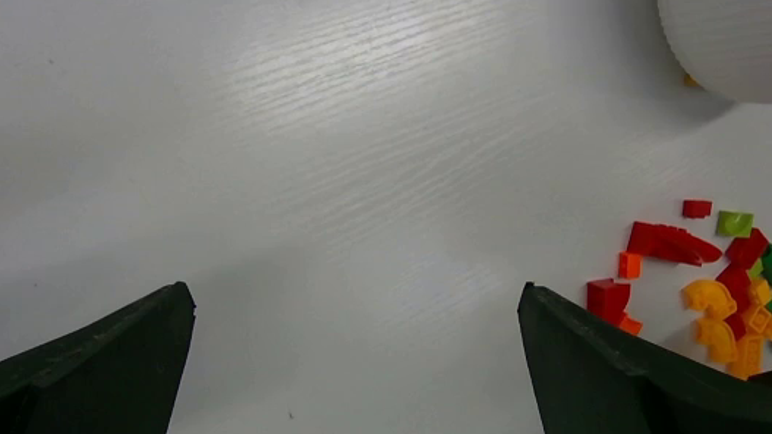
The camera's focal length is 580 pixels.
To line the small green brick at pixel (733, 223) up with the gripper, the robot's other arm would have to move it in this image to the left.
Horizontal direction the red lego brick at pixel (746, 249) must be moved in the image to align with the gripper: left.
